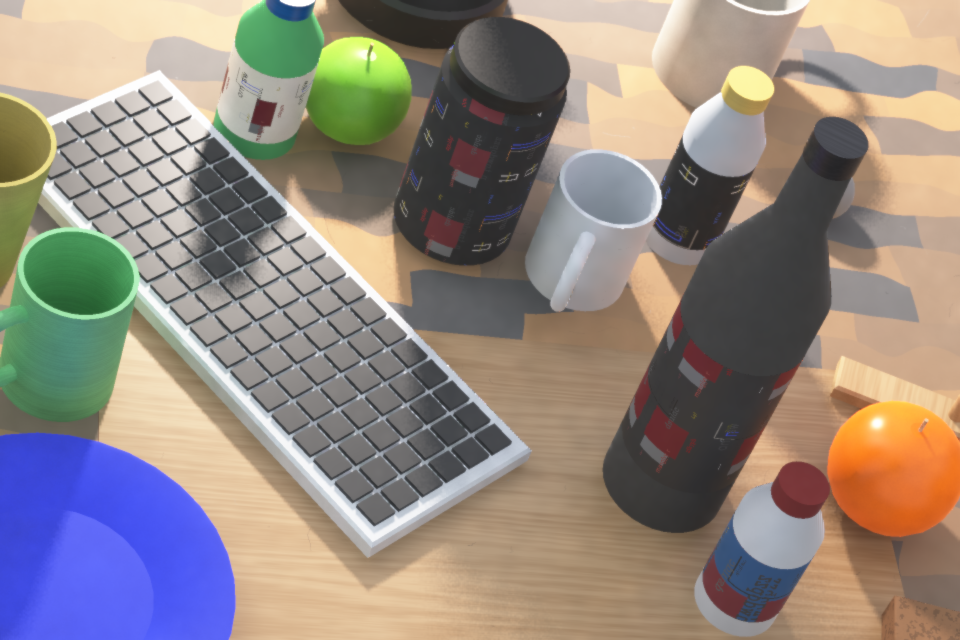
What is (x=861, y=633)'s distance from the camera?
150.6cm

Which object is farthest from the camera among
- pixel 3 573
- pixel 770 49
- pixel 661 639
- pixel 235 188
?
pixel 770 49

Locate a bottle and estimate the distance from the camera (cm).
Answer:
(733, 346), 139.5 cm

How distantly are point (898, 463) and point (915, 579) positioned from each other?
0.083 metres

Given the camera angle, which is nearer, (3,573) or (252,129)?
(3,573)

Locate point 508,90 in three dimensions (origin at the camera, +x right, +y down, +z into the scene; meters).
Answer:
(0.017, -0.135, 1.505)

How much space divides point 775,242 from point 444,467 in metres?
0.250

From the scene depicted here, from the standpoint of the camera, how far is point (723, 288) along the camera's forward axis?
1383 millimetres

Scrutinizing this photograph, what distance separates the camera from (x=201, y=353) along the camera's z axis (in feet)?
4.906

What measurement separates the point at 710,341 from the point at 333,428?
231 mm

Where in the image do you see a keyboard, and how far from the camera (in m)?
(275, 316), 1.525 m

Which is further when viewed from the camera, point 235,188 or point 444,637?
point 235,188

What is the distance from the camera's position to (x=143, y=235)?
5.049 feet

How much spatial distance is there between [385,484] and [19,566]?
21.7 cm

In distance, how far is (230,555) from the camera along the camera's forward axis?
1.425 meters

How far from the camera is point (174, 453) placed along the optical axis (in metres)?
1.461

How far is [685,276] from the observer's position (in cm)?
166.1

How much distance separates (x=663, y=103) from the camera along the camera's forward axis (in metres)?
1.765

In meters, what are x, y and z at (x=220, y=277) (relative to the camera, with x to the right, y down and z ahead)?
(-0.156, -0.026, 1.537)
